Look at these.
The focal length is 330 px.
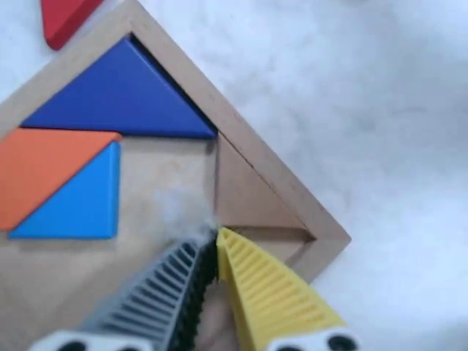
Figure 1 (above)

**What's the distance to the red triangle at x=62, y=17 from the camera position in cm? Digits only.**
11.9

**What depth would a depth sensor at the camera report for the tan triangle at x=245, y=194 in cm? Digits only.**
12.3

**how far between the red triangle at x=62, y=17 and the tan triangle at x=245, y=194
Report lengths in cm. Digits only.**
9.1

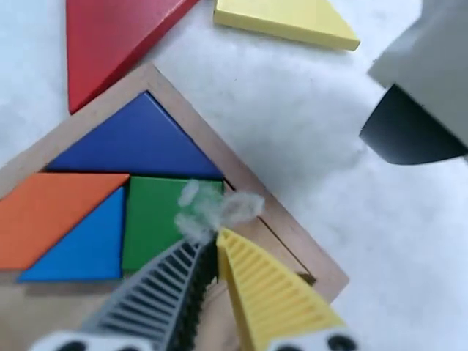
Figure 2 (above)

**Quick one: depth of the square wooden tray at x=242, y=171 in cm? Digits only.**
13.4

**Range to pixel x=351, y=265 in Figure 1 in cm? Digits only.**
13.2

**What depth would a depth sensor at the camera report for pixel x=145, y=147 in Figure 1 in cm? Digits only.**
12.8

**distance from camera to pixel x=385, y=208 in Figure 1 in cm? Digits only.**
13.4

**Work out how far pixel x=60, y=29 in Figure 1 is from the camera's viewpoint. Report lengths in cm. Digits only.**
12.0

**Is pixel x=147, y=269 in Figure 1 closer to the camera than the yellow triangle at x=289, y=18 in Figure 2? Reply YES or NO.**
YES

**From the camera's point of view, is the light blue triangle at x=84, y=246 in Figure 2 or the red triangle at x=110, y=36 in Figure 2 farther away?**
red triangle

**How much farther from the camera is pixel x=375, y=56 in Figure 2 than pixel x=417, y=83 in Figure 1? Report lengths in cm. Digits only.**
2.6

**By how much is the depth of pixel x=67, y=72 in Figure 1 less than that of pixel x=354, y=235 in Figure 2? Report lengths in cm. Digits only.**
2.5

